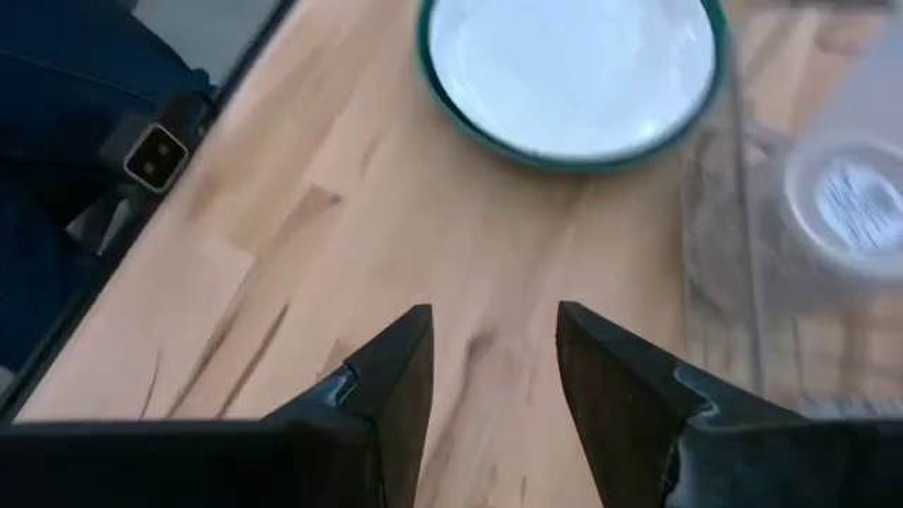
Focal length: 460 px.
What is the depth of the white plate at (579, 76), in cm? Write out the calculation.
Real span: about 20.8 cm
Edges: (440, 81), (711, 81)
Span in the image = 711 - 440 = 271 px
Distance = focal length * real span / span in the image = 460 * 20.8 / 271 = 35.3 cm
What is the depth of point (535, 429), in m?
0.32
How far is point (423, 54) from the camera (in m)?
0.36
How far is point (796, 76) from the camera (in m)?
0.40
